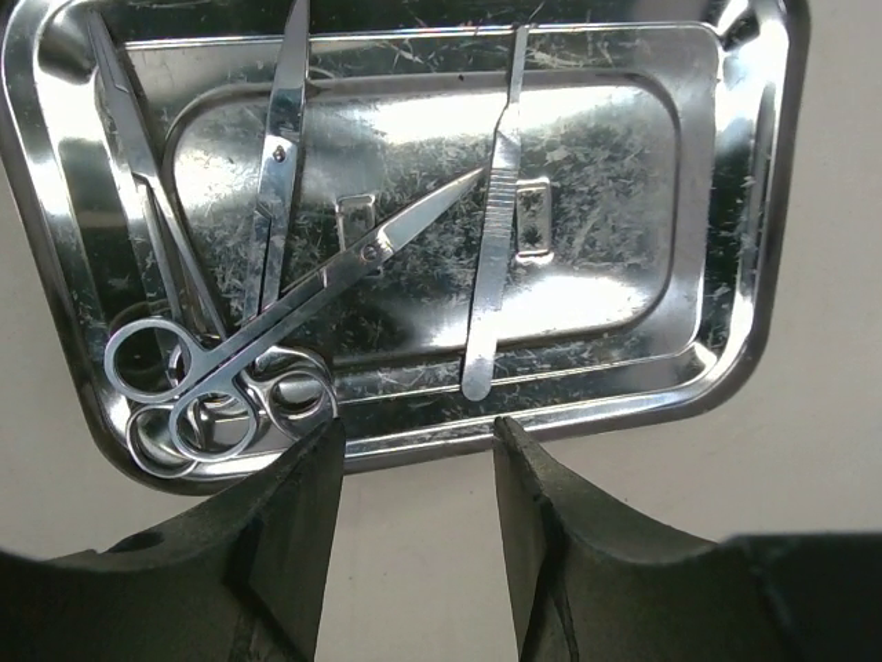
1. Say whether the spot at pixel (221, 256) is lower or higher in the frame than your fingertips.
In the frame, the spot at pixel (221, 256) appears higher than the fingertips.
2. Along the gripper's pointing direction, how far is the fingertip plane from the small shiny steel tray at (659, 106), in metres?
Close to 0.100m.
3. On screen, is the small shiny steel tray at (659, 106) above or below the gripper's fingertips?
In the image, the small shiny steel tray at (659, 106) is above the gripper's fingertips.
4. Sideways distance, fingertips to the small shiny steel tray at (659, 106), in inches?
That's 3.2in to the right.
